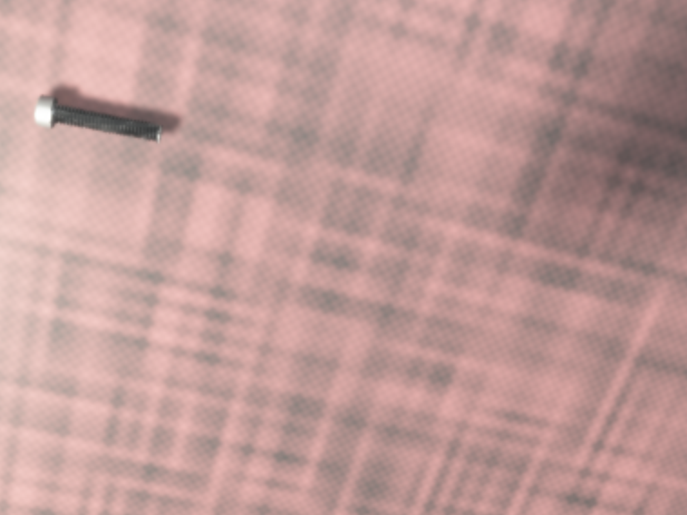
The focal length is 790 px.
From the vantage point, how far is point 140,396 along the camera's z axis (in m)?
0.140

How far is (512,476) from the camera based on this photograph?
153 millimetres

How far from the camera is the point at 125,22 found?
120 millimetres

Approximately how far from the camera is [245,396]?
0.142 m

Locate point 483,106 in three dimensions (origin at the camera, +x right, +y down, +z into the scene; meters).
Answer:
(0.022, -0.024, 0.129)

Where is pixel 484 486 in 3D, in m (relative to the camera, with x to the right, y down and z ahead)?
(0.028, 0.045, 0.153)

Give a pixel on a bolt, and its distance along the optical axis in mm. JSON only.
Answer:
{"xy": [93, 120], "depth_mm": 120}

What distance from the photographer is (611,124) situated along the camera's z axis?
13.2 centimetres

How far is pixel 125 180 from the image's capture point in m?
0.127

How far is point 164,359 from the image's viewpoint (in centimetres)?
13.8

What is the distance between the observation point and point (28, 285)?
131 millimetres

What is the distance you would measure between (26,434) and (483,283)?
0.086 m
